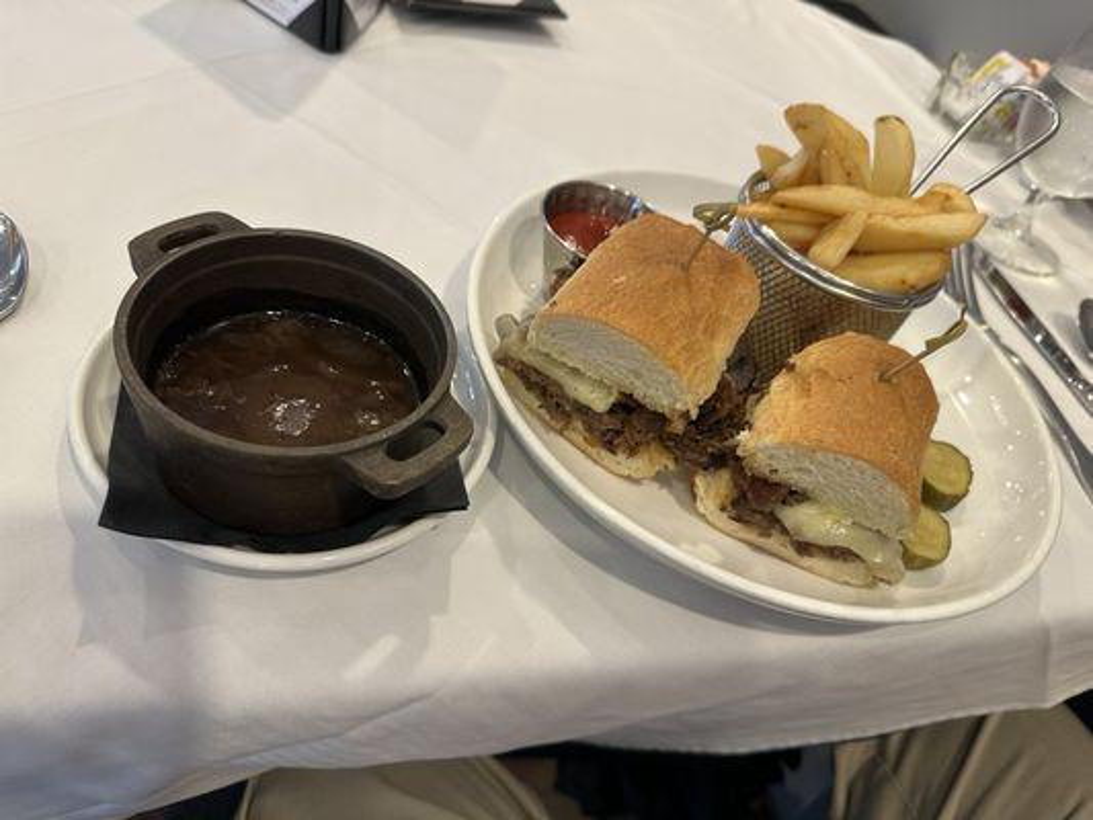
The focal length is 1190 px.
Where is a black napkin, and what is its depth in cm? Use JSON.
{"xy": [189, 525], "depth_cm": 41.9}
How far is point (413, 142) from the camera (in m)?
0.683
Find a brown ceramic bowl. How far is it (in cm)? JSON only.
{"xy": [286, 279], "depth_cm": 46.2}
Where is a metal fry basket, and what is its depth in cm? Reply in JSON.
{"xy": [825, 292], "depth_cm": 56.4}
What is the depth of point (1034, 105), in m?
0.698
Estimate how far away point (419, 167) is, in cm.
66.4
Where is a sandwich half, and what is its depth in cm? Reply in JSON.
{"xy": [638, 349], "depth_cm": 50.5}
